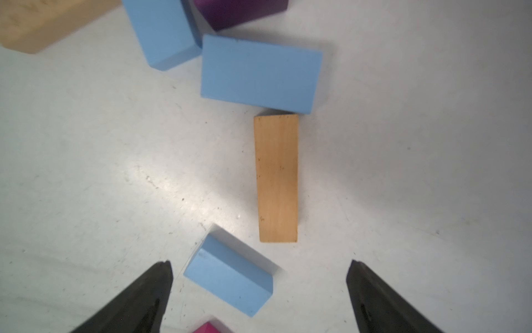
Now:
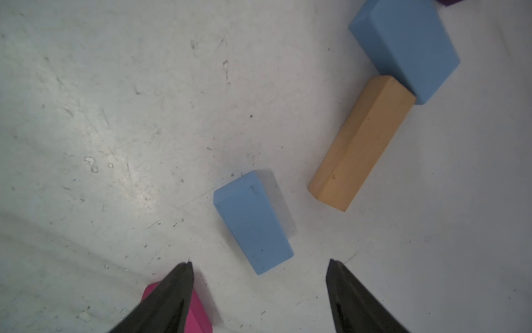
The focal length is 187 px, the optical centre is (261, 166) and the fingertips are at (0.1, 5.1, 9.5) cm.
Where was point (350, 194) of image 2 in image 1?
[290, 225]
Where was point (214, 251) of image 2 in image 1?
[218, 301]
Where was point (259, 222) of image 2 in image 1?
[224, 277]
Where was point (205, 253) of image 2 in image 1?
[212, 304]
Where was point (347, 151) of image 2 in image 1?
[260, 192]
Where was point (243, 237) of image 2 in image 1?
[219, 291]
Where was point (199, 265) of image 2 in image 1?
[214, 314]
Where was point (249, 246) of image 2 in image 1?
[228, 297]
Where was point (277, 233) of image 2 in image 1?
[244, 281]
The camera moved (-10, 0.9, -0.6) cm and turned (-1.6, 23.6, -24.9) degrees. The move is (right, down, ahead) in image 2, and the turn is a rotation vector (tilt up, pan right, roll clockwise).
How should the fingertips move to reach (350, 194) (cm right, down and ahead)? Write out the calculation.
Match in image 1: (290, 225)
Lens distortion: small
Without the rotation = (290, 225) rotated by (1.6, -23.6, 24.9) degrees = (186, 212)
Disparity in x = 186 − 350 = -164 px
Pixels from centre = 186 − 261 = -75 px
Depth = (focal length × move right − pixels from centre × move ahead) / disparity = (187 × (-10) − (-75) × (-0.6)) / (-164) = (-1870 − 45) / (-164) = -1915 / (-164) = 11.7 cm
Right of the camera ≈ 5.6 cm
Down from the camera ≈ 1.6 cm
Offset = (right, down, depth) − fingertips = (5.6, 1.6, 11.7) − (0.1, 5.1, 9.5) = (5.5, -3.5, 2.2) cm
Would closing now pinch that exact spot? no
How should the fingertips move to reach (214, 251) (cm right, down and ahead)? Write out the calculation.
Match in image 1: (218, 301)
Lens distortion: small
Without the rotation = (218, 301) rotated by (1.6, -23.6, 24.9) degrees = (53, 273)
Disparity in x = 53 − 214 = -161 px
Pixels from centre = 53 − 261 = -208 px
Depth = (focal length × move right − pixels from centre × move ahead) / disparity = (187 × (-10) − (-208) × (-0.6)) / (-161) = (-1870 − 124.8) / (-161) = -1994.8 / (-161) = 12.4 cm
Right of the camera ≈ -3.1 cm
Down from the camera ≈ 5.3 cm
Offset = (right, down, depth) − fingertips = (-3.1, 5.3, 12.4) − (0.1, 5.1, 9.5) = (-3.2, 0.2, 2.9) cm
Would closing now pinch that exact spot? no
